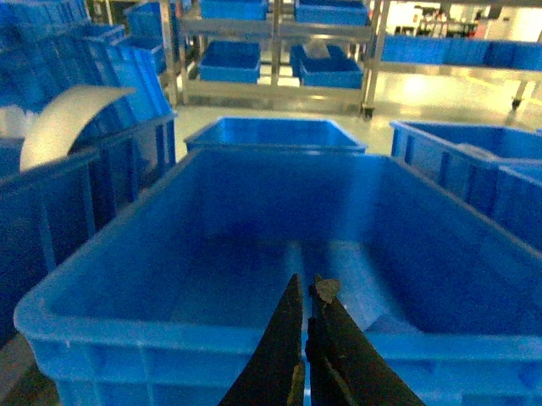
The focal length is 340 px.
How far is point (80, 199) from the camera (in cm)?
48.5
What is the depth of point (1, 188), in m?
0.337
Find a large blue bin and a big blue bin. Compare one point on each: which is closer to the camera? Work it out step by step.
Large blue bin: pixel (96, 327), depth ≈ 15.3 cm
Big blue bin: pixel (290, 134), depth ≈ 96.5 cm
Comparison: 15.3 < 96.5
Closer to the camera: large blue bin
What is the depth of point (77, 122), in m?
0.469
